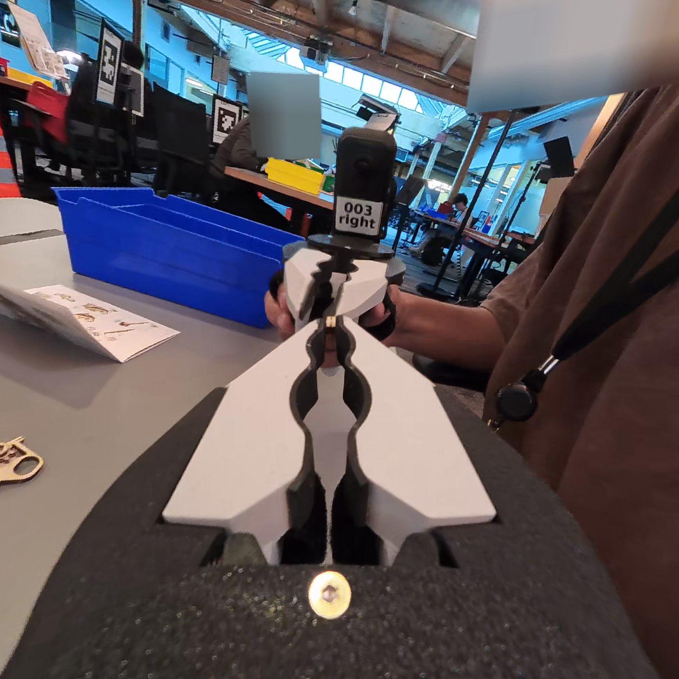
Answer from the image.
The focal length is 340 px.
Of point <445, 208> and point <670, 449>, nearest the camera position is point <670, 449>.
Looking through the camera, point <434, 4> is about 11 ft away.
The estimated distance from point <464, 12> to point <445, 208> is 7 ft.
Seen from the camera, point <438, 241> lies at a depth of 17 ft.
Along the camera's viewing axis, point <332, 418> is 1 ft out.
The z-distance from the camera to point <464, 12> is 11 ft.
The image puts point <106, 147> at a depth of 9 ft.
